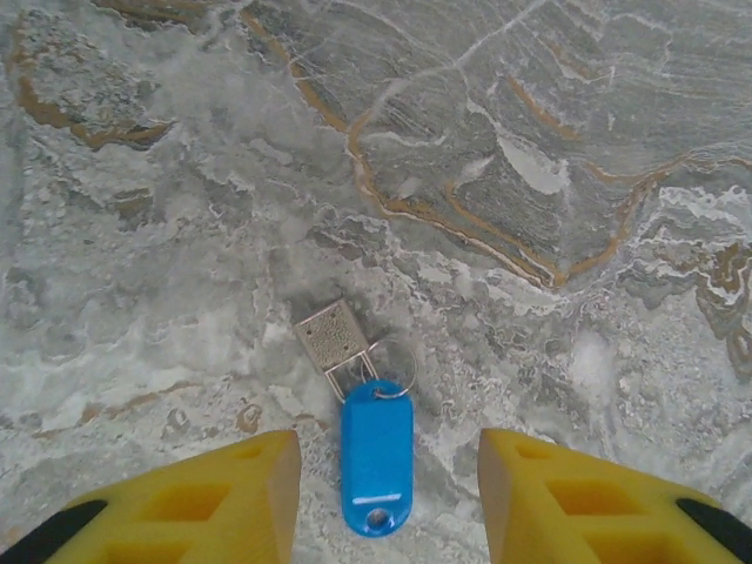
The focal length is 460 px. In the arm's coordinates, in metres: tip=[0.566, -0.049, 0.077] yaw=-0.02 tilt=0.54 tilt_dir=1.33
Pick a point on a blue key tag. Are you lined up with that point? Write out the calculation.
Blue key tag: pixel (376, 457)
Spot straight below the gripper: (368, 411)
Error right in the picture ≈ 0.002 m
Error up in the picture ≈ -0.015 m
Picture right, in the arm's axes = (cos(yaw), sin(yaw)) = (cos(-0.02), sin(-0.02)) = (1.000, -0.020)
Picture up, in the arm's axes = (-sin(yaw), cos(yaw)) = (0.020, 1.000)
Move = error right × picture right + error up × picture up = 0.002 × (1.000, -0.020) + (-0.015) × (0.020, 1.000) = (0.002, -0.015) m
New position = tip + move = (0.566, -0.049) + (0.002, -0.015) = (0.568, -0.064) m
Length of the move = √(0.002² + (-0.015)²) = 0.015 m
Lined up (within 0.02 m)? 0.015 < 0.02, so yes
